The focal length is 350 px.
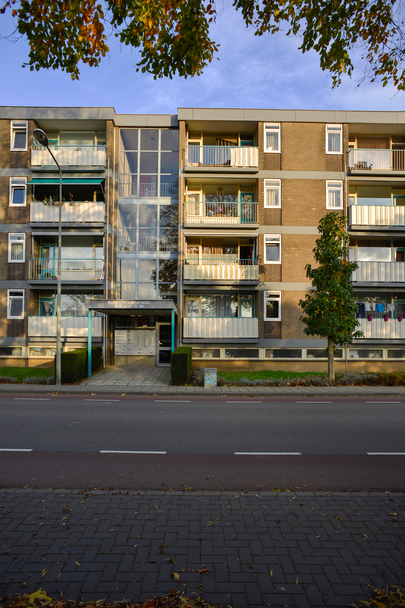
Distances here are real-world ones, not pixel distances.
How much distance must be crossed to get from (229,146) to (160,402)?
47.3ft

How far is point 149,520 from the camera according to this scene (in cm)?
369

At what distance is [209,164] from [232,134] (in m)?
3.14

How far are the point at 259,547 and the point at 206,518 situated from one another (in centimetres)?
73

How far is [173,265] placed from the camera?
19859 millimetres

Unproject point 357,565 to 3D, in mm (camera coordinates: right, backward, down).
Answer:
(1318, -2988, 2227)

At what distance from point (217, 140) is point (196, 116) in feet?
6.77

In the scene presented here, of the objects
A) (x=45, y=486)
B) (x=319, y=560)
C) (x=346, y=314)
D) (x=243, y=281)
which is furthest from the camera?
(x=243, y=281)

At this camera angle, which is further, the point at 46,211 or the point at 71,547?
the point at 46,211

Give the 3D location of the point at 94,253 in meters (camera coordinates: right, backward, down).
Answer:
(-6.12, -19.81, -2.86)

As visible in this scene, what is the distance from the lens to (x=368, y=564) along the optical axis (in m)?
3.01

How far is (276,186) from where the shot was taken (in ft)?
62.6

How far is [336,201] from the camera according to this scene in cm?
1923

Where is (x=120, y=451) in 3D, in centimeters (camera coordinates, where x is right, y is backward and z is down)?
(-144, -612, 257)

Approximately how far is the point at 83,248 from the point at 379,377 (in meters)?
16.3

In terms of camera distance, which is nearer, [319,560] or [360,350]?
[319,560]

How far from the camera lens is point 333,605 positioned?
8.46 feet

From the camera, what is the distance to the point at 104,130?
20125 millimetres

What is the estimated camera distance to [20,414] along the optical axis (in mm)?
8859

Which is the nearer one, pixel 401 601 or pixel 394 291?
pixel 401 601

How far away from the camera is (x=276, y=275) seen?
18.9 m

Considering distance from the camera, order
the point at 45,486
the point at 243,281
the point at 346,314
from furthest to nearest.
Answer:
the point at 243,281 → the point at 346,314 → the point at 45,486

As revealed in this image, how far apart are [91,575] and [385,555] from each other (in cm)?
255
